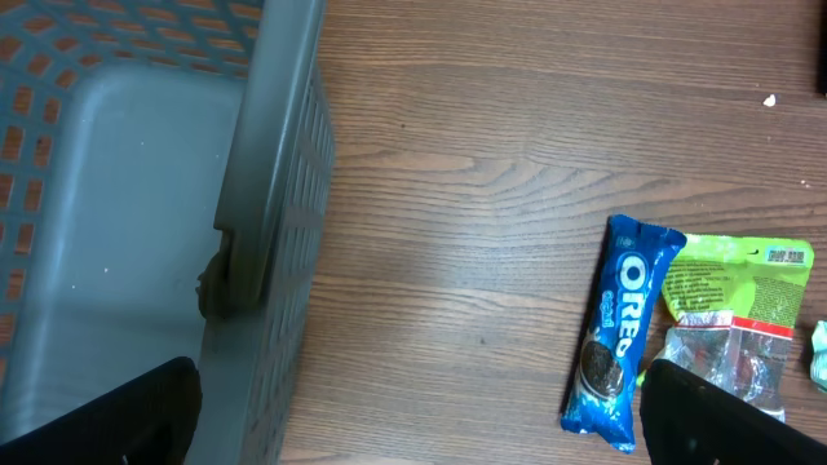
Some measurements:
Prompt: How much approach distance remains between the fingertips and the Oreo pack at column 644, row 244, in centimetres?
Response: 25.3

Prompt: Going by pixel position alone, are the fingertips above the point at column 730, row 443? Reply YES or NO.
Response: YES

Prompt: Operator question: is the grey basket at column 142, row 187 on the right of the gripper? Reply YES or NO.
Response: NO

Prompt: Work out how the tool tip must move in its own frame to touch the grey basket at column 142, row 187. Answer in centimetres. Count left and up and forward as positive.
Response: [24.9, -5.7, 28.8]

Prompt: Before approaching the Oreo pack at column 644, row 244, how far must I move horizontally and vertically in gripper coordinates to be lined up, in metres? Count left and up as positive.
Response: [-0.200, -0.097]

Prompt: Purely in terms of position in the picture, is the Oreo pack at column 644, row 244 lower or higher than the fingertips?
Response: higher

